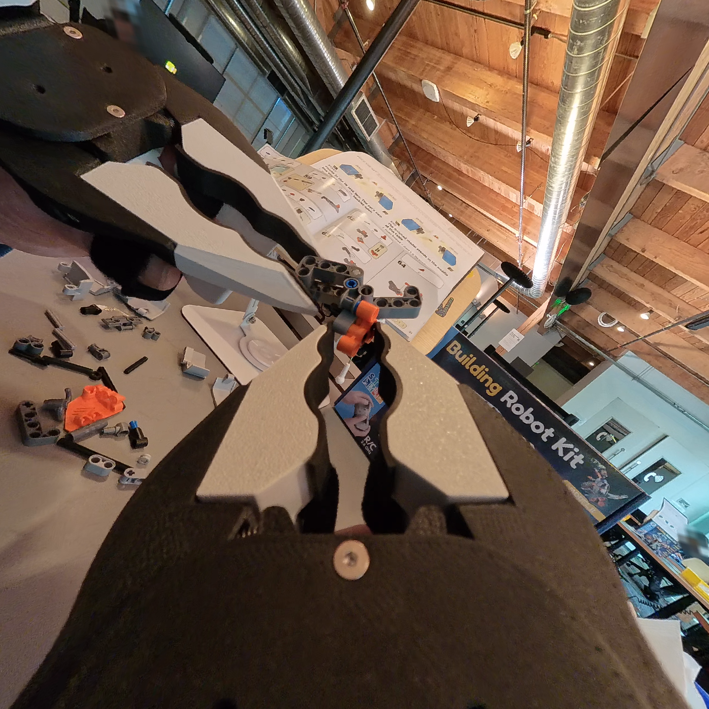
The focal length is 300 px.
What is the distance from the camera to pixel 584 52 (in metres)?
1.712

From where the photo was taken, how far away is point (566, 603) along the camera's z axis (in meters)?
0.045

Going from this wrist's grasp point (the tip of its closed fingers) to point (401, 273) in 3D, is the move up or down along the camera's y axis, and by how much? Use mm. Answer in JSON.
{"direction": "up", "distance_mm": 97}

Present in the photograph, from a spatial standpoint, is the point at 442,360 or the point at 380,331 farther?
the point at 442,360

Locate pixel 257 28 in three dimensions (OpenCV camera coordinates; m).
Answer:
(-1.470, -4.936, 4.511)

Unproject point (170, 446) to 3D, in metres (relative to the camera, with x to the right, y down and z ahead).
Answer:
(-0.154, 0.077, 0.249)

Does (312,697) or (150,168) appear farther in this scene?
(150,168)

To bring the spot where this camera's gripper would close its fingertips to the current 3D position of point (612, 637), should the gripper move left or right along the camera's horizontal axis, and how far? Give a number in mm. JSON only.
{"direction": "right", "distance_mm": 38}

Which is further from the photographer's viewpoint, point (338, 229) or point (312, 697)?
point (338, 229)

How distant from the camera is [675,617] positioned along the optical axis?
2.852 metres

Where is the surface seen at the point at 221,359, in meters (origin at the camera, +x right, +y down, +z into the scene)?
(-0.172, 0.007, 0.382)

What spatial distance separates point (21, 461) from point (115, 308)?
198mm

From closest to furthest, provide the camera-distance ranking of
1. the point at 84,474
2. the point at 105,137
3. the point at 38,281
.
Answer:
the point at 105,137 → the point at 84,474 → the point at 38,281

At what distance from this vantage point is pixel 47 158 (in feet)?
0.362

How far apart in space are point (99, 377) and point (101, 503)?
110mm

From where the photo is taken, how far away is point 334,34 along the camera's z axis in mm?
4246

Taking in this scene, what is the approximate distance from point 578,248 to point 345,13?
4.080 metres

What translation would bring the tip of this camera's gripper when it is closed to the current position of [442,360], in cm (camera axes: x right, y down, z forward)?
(12.3, 2.3, 26.7)

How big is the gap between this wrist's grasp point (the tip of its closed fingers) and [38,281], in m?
0.333

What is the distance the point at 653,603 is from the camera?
331.8cm

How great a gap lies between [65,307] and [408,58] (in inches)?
205.74

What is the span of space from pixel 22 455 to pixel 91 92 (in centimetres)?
20.0

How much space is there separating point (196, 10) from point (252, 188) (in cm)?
743.3

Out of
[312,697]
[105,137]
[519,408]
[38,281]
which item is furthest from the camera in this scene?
[519,408]

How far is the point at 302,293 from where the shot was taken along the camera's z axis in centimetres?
14.4

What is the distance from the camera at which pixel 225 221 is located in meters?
0.165

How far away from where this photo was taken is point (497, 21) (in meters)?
2.734
